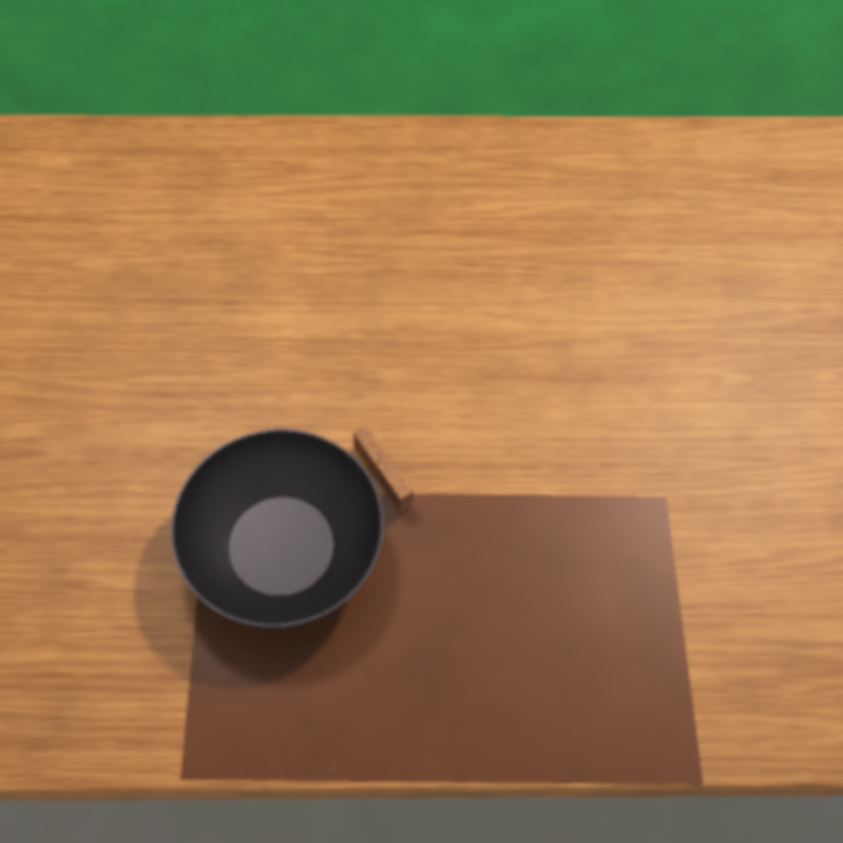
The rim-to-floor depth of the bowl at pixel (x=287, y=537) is 40 mm.
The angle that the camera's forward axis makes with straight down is 28 degrees.
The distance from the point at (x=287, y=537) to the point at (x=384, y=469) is 84 mm.
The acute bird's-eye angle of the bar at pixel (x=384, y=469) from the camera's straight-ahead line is 39 degrees.
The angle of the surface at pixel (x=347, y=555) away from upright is 51 degrees.
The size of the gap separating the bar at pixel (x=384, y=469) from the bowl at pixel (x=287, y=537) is 20 mm.
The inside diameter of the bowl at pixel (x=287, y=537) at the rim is 142 mm.
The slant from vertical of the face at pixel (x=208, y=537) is 50 degrees.
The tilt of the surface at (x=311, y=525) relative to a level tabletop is 0 degrees.
